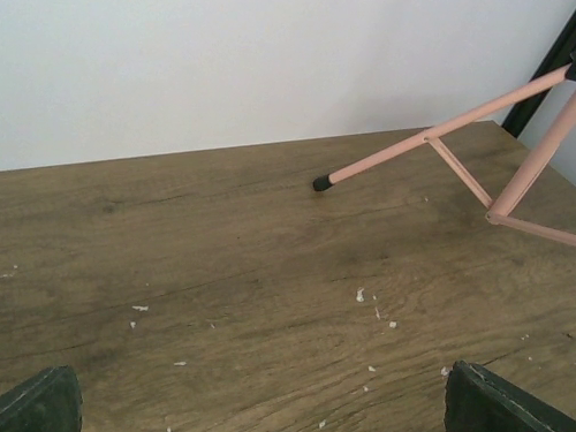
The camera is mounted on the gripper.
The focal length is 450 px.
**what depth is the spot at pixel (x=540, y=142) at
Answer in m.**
0.513 meters

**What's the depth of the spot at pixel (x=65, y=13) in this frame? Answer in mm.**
444 millimeters

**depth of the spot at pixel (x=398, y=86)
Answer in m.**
0.724 meters

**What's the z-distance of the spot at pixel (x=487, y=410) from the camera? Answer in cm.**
7.9 centimeters

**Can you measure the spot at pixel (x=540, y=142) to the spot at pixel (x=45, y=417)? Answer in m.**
0.554 meters

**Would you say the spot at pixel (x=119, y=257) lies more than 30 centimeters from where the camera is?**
yes

